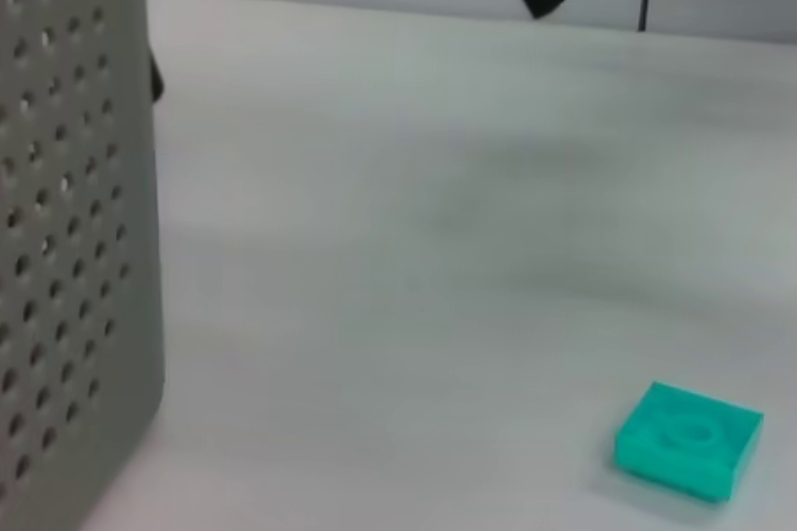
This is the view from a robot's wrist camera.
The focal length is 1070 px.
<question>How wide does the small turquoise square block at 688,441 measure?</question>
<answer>31 mm.</answer>
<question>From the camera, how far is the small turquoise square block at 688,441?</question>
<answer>282 mm.</answer>
